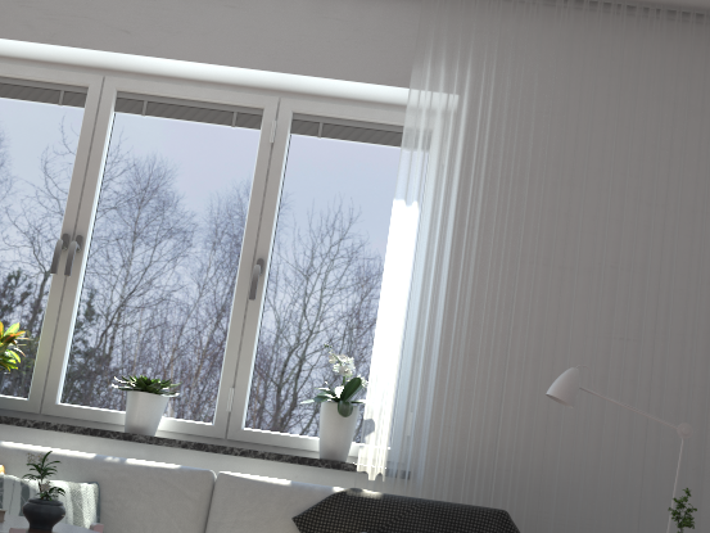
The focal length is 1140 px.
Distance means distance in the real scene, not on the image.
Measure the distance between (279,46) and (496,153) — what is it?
3.28 ft

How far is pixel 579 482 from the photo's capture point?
4197 mm

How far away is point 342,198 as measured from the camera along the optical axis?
4788 millimetres

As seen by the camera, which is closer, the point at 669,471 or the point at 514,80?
the point at 669,471

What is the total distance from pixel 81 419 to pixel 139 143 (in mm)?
1182

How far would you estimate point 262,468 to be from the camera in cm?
434

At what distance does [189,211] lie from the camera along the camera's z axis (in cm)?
480

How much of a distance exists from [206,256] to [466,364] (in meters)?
1.21

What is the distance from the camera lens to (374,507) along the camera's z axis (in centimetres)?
394

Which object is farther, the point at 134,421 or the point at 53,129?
the point at 53,129

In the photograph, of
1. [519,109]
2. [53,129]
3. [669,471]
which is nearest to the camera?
[669,471]

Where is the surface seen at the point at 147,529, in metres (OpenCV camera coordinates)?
(-0.71, 0.90, 3.91)

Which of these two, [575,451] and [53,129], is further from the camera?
[53,129]

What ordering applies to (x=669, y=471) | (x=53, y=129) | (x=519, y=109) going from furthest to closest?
(x=53, y=129) → (x=519, y=109) → (x=669, y=471)

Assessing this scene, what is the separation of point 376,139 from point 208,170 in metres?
0.72

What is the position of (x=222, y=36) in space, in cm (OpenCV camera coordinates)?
(-54, -94, 468)

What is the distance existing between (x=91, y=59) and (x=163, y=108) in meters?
0.36

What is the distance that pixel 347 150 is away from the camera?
4827 mm

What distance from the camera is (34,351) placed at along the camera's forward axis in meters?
4.72

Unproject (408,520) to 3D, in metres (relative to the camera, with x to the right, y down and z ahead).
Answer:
(0.19, 0.87, 3.92)

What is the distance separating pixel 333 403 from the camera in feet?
14.5

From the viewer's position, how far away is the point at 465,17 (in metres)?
4.57

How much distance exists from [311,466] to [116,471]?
0.74m
